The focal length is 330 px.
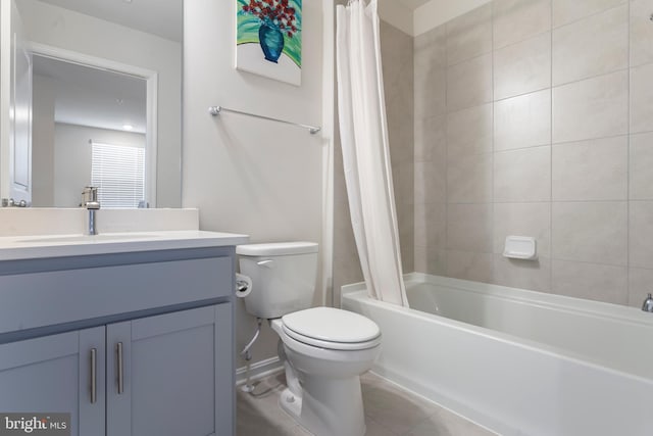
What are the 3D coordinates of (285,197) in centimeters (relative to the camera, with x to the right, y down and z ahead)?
(-25, -12, 201)

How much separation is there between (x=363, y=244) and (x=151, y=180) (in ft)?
3.89

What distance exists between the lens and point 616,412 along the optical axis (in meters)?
1.12

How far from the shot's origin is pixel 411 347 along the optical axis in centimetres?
174

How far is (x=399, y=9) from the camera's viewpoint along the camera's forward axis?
2529 mm

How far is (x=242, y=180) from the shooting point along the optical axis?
183 cm

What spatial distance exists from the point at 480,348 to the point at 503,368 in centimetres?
11

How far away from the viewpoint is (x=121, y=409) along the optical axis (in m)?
0.96

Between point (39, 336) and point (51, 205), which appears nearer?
point (39, 336)

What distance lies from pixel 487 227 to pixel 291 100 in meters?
1.51

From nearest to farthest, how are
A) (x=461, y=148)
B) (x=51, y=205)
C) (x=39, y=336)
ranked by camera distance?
(x=39, y=336) < (x=51, y=205) < (x=461, y=148)

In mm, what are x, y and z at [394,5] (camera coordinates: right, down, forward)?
(508, -1590, 2486)

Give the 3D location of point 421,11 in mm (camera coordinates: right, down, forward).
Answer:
(740, -1598, 2574)

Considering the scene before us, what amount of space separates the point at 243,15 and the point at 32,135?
3.79ft

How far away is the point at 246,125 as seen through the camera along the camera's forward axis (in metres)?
1.84

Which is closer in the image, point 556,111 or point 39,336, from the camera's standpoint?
point 39,336

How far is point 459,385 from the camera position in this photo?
153 centimetres

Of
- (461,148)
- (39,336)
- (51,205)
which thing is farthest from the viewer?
(461,148)

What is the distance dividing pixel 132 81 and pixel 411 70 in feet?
6.47

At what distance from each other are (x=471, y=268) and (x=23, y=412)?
2.28 meters

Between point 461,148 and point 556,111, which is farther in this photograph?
point 461,148

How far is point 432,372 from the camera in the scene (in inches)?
64.7

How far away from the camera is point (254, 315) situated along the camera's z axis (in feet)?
5.61
